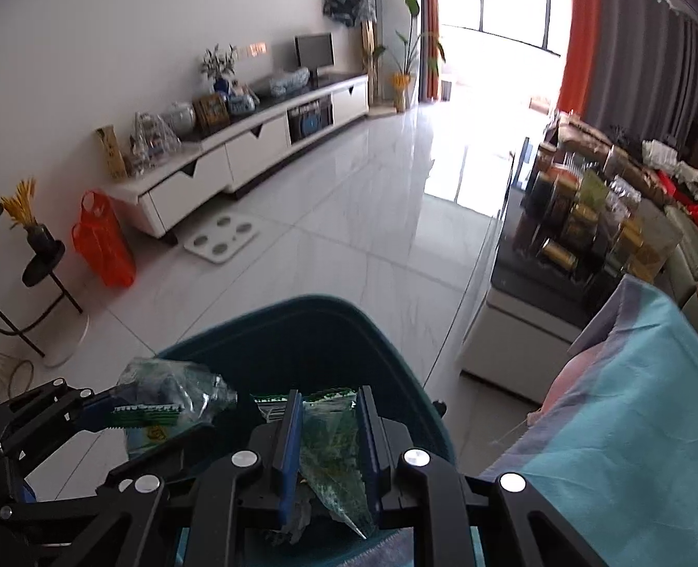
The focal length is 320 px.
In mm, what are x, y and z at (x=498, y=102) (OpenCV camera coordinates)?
(1853, -2274, 3174)

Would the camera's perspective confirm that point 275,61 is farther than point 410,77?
No

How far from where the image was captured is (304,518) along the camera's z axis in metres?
0.248

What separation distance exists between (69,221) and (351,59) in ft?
8.709

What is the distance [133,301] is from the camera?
3.682 feet

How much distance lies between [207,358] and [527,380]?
806mm

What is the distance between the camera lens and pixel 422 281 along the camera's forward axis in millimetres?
1208

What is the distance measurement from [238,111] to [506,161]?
1.880m

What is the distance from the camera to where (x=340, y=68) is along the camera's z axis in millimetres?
2435

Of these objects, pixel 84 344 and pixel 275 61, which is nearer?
pixel 84 344

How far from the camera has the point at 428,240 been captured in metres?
1.388

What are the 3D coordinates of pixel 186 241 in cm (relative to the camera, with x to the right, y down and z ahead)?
(-76.1, -21.5, 137.2)

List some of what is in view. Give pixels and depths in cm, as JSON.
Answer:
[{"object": "bin", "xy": [303, 319], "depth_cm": 25.0}]

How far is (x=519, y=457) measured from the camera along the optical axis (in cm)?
13.8

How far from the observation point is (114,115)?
3.491ft

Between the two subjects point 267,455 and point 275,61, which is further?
point 275,61

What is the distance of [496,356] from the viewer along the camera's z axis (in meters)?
0.747

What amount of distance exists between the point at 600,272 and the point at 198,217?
1.702 m
